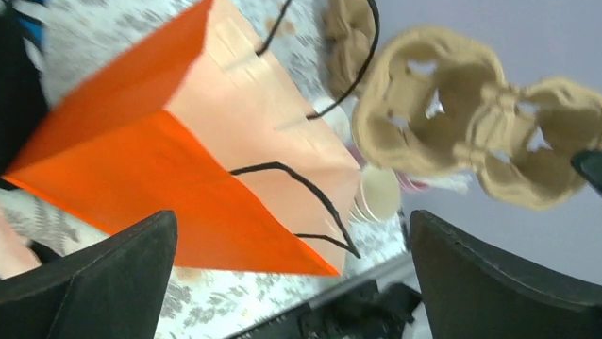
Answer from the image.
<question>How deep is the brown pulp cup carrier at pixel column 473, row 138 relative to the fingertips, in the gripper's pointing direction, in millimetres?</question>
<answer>~126 millimeters</answer>
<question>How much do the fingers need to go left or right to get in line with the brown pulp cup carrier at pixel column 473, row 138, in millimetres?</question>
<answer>Right 130 millimeters</answer>
